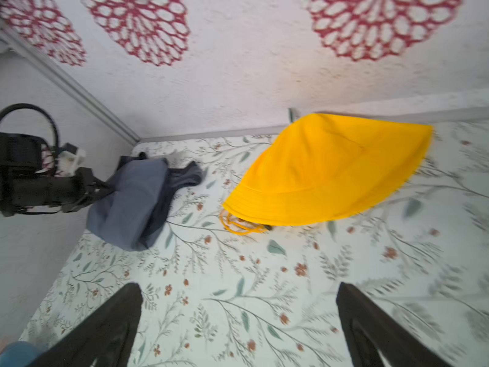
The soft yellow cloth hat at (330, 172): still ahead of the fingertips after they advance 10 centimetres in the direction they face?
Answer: yes
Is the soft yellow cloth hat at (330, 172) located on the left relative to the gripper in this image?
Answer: no
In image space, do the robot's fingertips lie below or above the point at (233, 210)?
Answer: below
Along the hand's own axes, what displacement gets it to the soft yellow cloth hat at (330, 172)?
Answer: right 13.7 centimetres / down 4.3 centimetres / forward 22.7 centimetres
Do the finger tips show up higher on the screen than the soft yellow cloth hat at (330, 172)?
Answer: no
